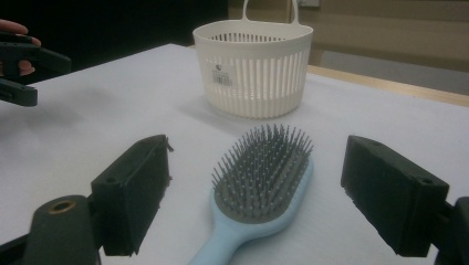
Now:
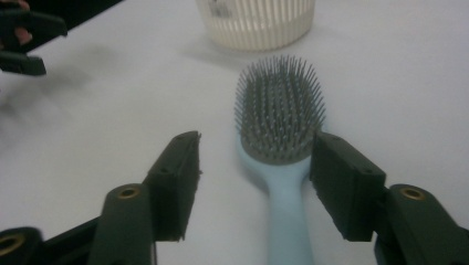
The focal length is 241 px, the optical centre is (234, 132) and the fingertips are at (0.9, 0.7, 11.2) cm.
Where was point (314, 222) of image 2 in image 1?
out of view
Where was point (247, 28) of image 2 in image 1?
[244, 97]
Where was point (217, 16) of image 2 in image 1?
[218, 82]
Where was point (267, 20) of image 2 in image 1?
[262, 93]
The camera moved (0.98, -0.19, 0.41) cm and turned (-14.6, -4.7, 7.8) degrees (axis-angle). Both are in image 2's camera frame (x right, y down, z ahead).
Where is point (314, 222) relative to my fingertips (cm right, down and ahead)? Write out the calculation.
Match in image 1: out of view, so can't triangulate
Depth ≈ 15.7 cm
Right of the camera = (x − centre x) × depth ÷ focal length = (314 − 234) × 15.7 ÷ 241 = 5.2 cm
Down from the camera = (y − centre y) × depth ÷ focal length = (222 − 132) × 15.7 ÷ 241 = 5.9 cm
Offset = (right, down, depth) − fingertips = (5.2, 5.9, 15.7) − (0.9, 0.7, 11.2) = (4.3, 5.2, 4.5) cm
If I closed now, would that point be between the fingertips? no
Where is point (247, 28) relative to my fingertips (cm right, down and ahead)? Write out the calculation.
Match in image 1: (244, 97)
Lens distortion: small
Corrected for the turn = (244, 97) rotated by (14.6, 4.7, -7.8) degrees = (256, 28)
Disparity in x = 256 − 247 = 9 px, too small to triangulate
Depth ≈ 27.4 cm
Right of the camera = (x − centre x) × depth ÷ focal length = (247 − 234) × 27.4 ÷ 241 = 1.5 cm
Down from the camera = (y − centre y) × depth ÷ focal length = (28 − 132) × 27.4 ÷ 241 = -11.8 cm
Offset = (right, down, depth) − fingertips = (1.5, -11.8, 27.4) − (0.9, 0.7, 11.2) = (0.6, -12.5, 16.2) cm
If I closed now, would that point be between the fingertips? no
